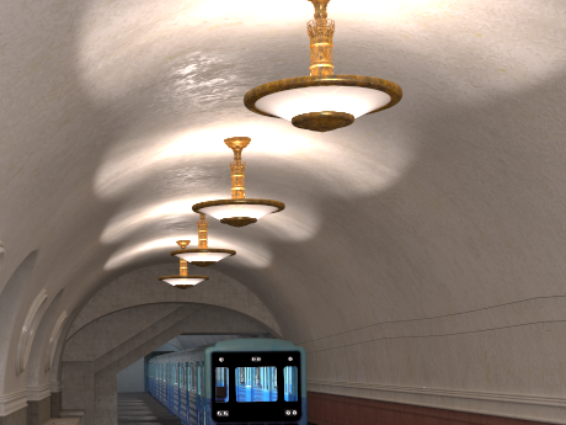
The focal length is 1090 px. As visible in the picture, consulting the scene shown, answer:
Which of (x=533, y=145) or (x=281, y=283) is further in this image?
(x=281, y=283)

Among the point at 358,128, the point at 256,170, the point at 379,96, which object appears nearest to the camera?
the point at 379,96

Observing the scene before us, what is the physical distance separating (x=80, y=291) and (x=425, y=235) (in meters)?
10.3

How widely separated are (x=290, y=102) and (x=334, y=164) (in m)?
5.61

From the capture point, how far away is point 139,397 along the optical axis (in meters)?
52.9

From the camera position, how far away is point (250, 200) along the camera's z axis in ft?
37.4

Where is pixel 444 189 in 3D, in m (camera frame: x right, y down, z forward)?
(1.60, -0.22, 11.12)

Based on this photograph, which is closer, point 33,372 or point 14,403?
point 14,403

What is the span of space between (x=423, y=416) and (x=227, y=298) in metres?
11.6

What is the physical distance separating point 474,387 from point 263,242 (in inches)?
281

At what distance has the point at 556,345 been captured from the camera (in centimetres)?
1051

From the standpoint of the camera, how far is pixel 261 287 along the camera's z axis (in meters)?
24.6

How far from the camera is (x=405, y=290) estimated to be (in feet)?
48.4

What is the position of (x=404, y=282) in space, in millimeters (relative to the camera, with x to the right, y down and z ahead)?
(1593, 936, 14634)

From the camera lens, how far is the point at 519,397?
11.5 m

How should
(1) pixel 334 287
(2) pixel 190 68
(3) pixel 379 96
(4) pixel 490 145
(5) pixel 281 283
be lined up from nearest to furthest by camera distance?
(3) pixel 379 96 → (2) pixel 190 68 → (4) pixel 490 145 → (1) pixel 334 287 → (5) pixel 281 283

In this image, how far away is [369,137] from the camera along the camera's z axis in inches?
431

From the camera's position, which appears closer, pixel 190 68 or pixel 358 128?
pixel 190 68

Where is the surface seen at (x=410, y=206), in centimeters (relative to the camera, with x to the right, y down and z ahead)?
(140, -6, 1233)

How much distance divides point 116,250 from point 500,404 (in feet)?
30.2

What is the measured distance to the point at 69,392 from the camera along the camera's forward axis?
26824 mm

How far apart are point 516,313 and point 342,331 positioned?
27.6 ft

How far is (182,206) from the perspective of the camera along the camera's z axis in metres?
16.6
